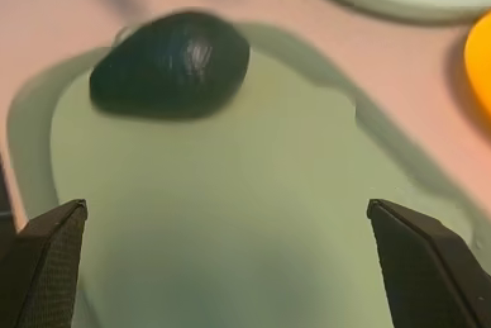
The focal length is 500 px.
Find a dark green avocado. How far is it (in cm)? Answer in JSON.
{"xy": [182, 65], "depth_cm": 25.7}
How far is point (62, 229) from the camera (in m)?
0.11
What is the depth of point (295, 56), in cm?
31.2
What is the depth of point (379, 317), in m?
0.21
